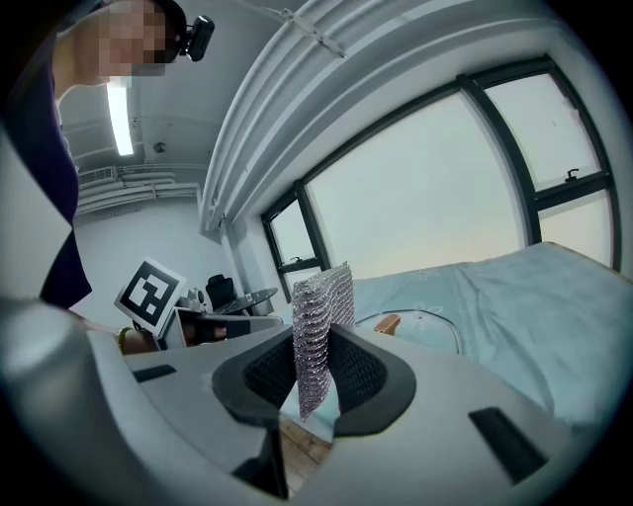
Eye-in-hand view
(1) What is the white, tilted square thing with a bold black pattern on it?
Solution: It is a printed square marker, like the ones used for camera tracking.
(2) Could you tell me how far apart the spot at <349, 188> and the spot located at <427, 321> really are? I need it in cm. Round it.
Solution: 117
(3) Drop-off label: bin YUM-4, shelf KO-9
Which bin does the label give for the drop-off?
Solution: Bin YUM-4
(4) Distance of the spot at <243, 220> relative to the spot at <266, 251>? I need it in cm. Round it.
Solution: 58
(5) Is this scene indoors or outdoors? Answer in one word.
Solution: Indoors
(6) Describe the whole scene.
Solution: A gripper with dark, textured fingers holds a shiny, ridged, pinkish-silver piece in a room with white walls and large dark-framed windows. A pale blue cloth is spread out on the right, and a person in dark clothing with a device strapped to their head is on the left. Pipes run along the ceiling near a bright strip light.
